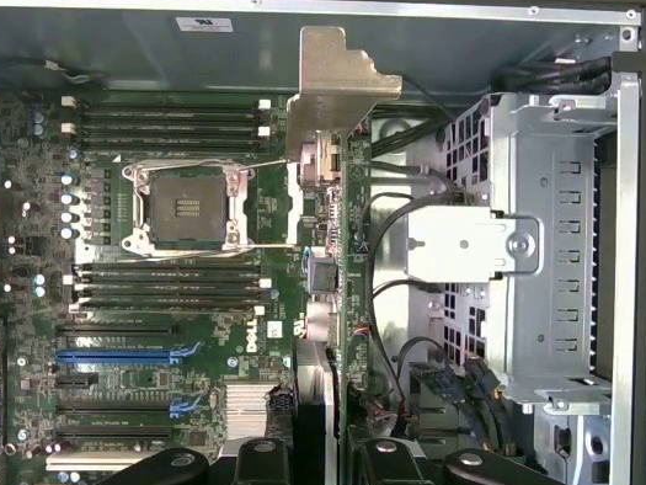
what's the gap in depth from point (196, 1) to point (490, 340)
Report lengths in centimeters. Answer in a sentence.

Point (490, 340) is farther by 8.2 cm.

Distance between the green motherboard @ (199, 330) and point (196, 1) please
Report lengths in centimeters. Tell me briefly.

Estimated: 23.4 cm.

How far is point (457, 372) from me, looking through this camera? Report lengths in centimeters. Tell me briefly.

About 36.6 cm from the camera.

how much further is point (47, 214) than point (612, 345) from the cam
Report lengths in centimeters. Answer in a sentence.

My estimate is 5.3 cm.

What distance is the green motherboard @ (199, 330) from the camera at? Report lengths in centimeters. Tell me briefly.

Roughly 37.3 cm from the viewpoint.

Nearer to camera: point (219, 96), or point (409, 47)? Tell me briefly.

Point (409, 47), I think.

